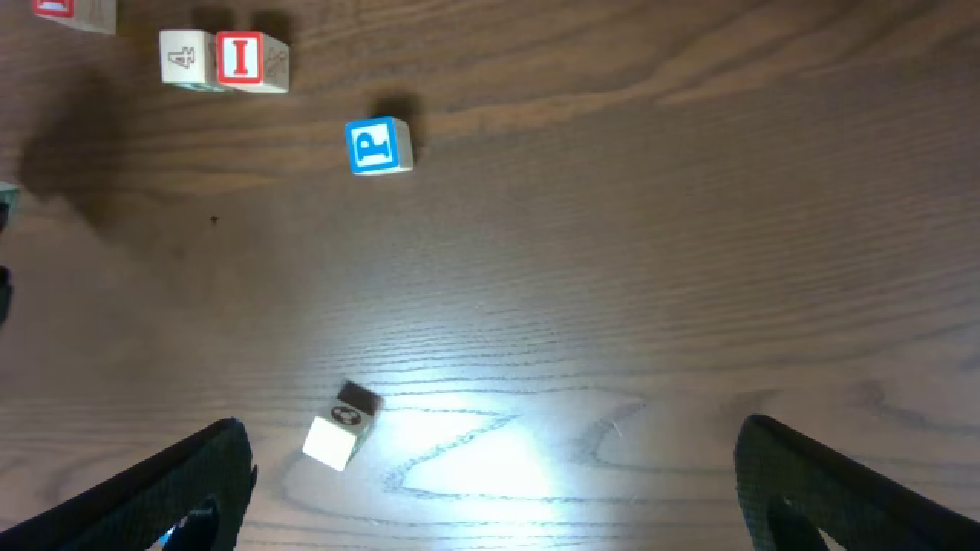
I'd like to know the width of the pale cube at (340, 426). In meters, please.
0.033m
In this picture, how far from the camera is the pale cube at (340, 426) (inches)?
12.8in
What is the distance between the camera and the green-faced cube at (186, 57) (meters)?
0.298m
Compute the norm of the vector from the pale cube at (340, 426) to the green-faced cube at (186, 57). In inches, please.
9.8in
